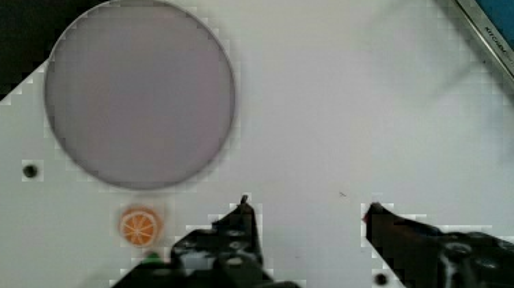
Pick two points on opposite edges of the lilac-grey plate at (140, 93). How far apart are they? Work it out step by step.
Actual size: about 24.3 cm
Edges: (44, 93), (235, 93)
Apparent size = 235 - 44 = 191 px
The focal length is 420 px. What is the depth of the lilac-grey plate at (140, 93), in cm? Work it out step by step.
Distance = focal length * actual size / apparent size = 420 * 24.3 / 191 = 53.4 cm
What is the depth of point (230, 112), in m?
0.549
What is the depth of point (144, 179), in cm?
54.1
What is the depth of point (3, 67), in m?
1.210
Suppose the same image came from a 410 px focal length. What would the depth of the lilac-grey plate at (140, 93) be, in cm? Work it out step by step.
Distance = focal length * actual size / apparent size = 410 * 24.3 / 191 = 52.2 cm
